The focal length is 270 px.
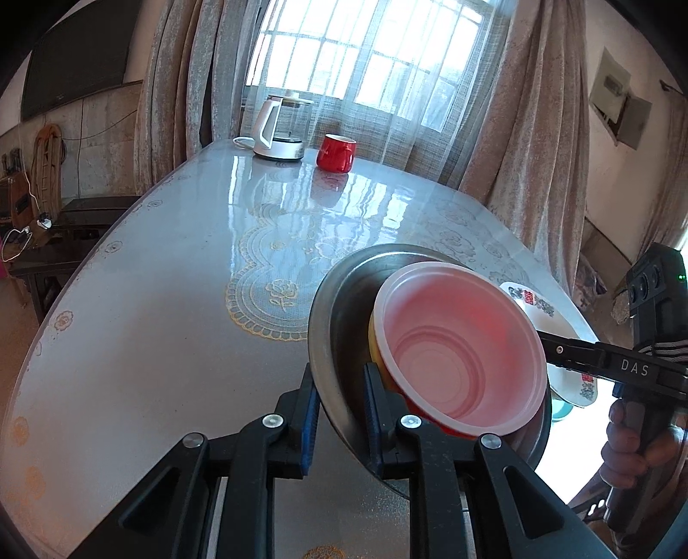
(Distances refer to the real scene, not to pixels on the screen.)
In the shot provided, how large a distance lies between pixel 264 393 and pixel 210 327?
0.246ft

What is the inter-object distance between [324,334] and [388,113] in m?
1.121

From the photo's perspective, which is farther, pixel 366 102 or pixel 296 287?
pixel 366 102

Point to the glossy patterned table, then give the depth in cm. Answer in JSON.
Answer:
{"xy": [171, 280], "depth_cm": 22.4}

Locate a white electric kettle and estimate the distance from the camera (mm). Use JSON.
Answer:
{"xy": [280, 129], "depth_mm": 550}

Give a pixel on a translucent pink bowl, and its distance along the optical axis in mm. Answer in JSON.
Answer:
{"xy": [460, 344], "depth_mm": 178}

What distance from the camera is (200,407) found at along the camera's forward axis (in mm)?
152

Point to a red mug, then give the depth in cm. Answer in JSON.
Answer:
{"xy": [335, 152], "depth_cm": 55.0}

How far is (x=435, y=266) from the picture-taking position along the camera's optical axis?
16.4 cm

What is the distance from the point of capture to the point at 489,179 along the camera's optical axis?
3.189ft

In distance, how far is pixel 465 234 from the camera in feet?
1.775

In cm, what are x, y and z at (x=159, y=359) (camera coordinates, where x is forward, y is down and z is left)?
(16.5, 4.6, 14.2)

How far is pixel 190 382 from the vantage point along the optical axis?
0.163 metres

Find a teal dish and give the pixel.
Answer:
(559, 410)

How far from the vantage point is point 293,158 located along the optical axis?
573 mm

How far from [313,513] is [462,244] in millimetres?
508

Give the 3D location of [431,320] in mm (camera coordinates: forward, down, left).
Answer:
(179, 14, -63)

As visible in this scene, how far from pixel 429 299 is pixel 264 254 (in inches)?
7.77

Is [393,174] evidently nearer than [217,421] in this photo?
No

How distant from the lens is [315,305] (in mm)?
129

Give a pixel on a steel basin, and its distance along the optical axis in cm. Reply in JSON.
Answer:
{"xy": [344, 301], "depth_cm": 14.3}

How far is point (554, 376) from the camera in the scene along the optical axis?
24.0cm
